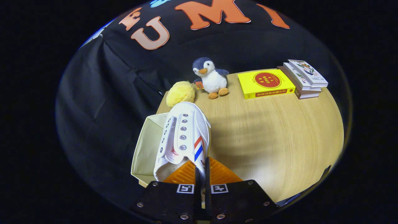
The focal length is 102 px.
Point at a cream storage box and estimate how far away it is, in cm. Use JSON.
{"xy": [144, 149], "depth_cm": 31.3}
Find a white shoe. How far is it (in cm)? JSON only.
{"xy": [184, 137], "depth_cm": 14.4}
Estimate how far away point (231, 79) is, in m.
0.535
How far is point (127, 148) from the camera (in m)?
0.667
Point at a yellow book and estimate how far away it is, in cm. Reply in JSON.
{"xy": [266, 83], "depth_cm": 37.3}
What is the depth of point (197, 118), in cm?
17.0
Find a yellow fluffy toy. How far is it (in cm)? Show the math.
Pixel: (180, 93)
Edge pixels: (165, 97), (195, 89)
Size in the image = √((195 − 165)² + (97 − 89)²) = 31 px
True size ≈ 15.1 cm
Depth = focal length × true size ÷ size in the image = 102 × 15.1 ÷ 31 = 49.7 cm
